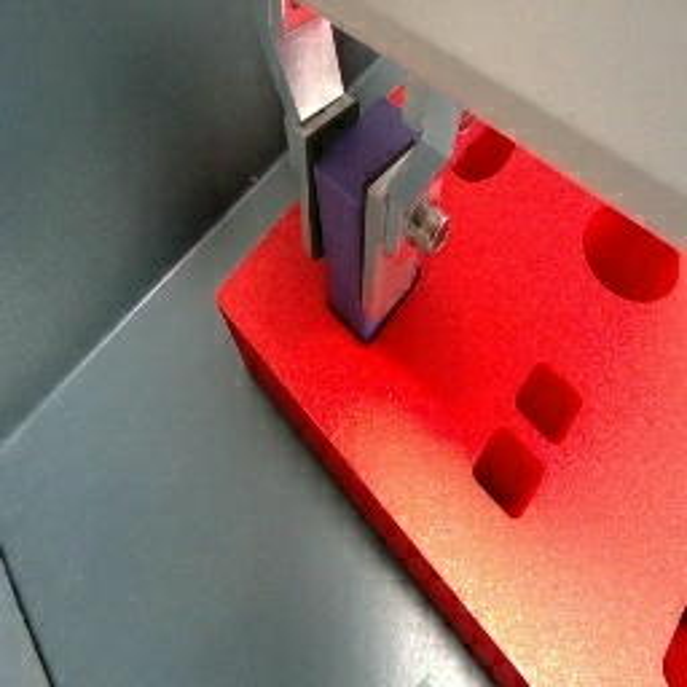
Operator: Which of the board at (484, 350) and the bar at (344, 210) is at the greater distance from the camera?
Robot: The board.
